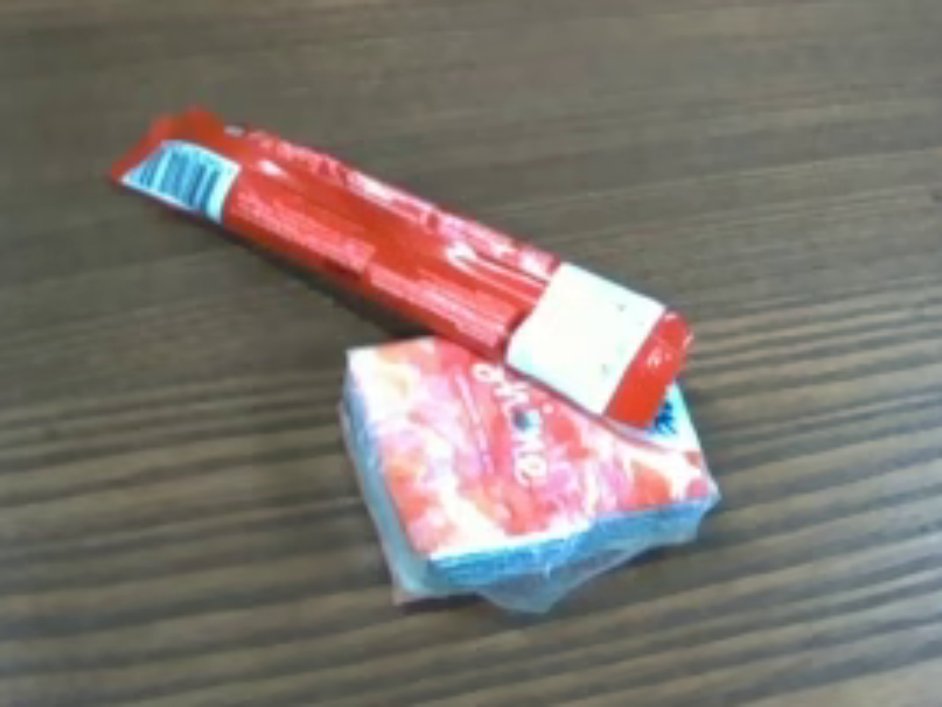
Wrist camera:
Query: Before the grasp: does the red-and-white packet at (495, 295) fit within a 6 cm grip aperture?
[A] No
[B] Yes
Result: [B]
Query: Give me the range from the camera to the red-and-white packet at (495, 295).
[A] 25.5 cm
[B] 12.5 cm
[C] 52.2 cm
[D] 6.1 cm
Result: [A]
